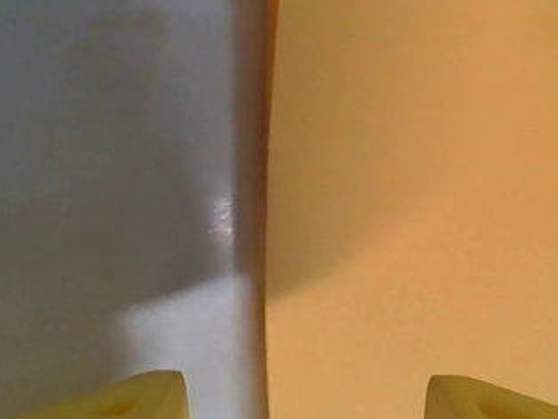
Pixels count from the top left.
Between the spot at (507,204) and the spot at (385,209), the more distant from the lens is the spot at (507,204).
Between the spot at (53,64) and the spot at (332,101), the more distant from the lens is the spot at (332,101).
Between the paper at pixel (454,78) and the spot at (461,356), the more distant from the lens is the spot at (461,356).
Between the spot at (140,361) and the spot at (541,276), the more distant from the lens is the spot at (541,276).
The distance of the paper at pixel (454,78) from the spot at (332,101) is about 1.1 inches.
The spot at (541,276) lies at a distance from the spot at (461,356) of about 1.1 inches.
distance from the spot at (140,361) to the spot at (53,64) is roughly 1.8 inches
